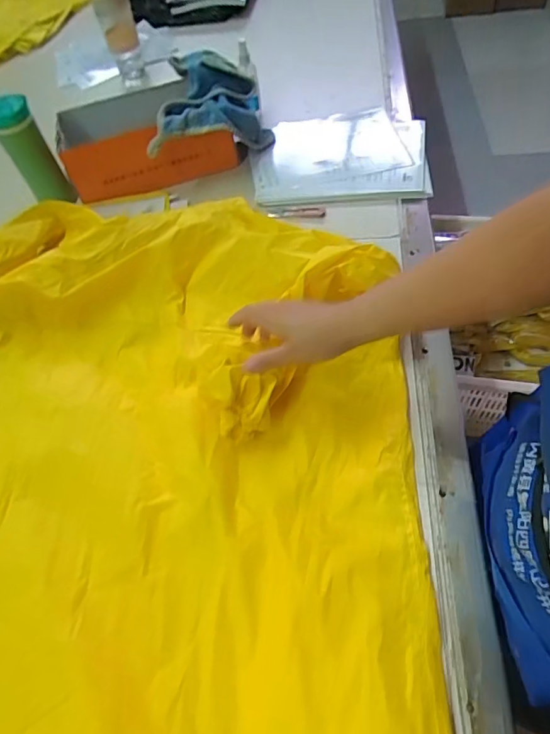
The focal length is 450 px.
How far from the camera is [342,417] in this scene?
0.54 metres

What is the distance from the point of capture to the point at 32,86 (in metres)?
1.17

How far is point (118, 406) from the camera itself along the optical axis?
556mm

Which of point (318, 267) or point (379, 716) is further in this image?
point (318, 267)

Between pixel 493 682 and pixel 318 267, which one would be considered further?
pixel 318 267

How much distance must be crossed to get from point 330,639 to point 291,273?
1.479 feet

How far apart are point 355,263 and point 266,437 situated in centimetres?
23.9

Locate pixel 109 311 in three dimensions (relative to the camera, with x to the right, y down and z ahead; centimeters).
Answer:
(-23.2, -7.7, 63.4)

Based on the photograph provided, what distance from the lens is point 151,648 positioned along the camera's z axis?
42.3cm

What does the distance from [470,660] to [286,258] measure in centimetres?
51.0

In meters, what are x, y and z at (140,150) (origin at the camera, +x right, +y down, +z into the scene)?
(-0.228, -0.366, 0.761)

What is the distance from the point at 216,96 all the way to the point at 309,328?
0.55m

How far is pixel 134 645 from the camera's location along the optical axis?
0.42 meters

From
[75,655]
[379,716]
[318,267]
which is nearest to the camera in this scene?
[379,716]

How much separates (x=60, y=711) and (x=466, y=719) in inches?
13.79

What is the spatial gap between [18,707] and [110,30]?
4.060 feet

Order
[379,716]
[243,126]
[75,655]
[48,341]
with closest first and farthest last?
1. [379,716]
2. [75,655]
3. [48,341]
4. [243,126]

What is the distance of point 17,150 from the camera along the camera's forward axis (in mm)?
748

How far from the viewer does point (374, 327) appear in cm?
43.1

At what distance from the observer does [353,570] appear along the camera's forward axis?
0.44 m

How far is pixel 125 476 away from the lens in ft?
1.64

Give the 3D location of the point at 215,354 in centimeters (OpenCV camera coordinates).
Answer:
(-6.6, -1.4, 50.3)
